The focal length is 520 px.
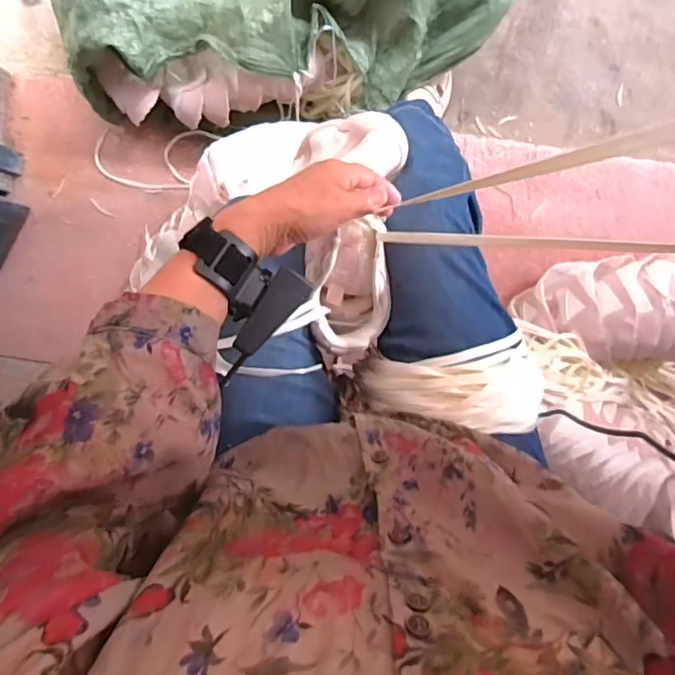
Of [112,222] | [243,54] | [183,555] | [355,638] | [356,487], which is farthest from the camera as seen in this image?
[112,222]

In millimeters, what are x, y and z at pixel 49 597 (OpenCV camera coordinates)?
(-119, 106, 227)

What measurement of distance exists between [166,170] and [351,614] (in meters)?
0.836

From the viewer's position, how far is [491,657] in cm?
23.7

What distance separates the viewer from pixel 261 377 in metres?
0.478

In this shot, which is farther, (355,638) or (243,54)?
(243,54)

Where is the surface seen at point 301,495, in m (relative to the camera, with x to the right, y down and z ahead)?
(-0.028, 0.123, 0.421)

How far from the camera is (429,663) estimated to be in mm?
237

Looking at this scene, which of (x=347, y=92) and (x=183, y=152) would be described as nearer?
(x=347, y=92)

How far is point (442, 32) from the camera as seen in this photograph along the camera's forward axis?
0.753 meters

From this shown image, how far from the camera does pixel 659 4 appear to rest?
890mm

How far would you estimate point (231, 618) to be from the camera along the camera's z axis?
24.3cm

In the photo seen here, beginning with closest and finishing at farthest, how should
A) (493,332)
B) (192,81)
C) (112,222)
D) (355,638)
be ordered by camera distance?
(355,638) → (493,332) → (192,81) → (112,222)

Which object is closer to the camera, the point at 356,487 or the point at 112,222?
the point at 356,487

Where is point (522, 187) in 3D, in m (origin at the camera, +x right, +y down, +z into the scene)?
(0.331, -0.270, 0.898)

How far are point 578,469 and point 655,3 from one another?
0.844m

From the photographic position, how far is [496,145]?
90.4cm

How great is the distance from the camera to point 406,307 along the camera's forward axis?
0.505 m

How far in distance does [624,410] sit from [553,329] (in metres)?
0.208

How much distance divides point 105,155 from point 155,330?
731 mm

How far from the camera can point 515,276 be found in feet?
2.969

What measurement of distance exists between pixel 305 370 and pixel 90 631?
11.43 inches

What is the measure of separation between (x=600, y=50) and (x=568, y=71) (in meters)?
0.074
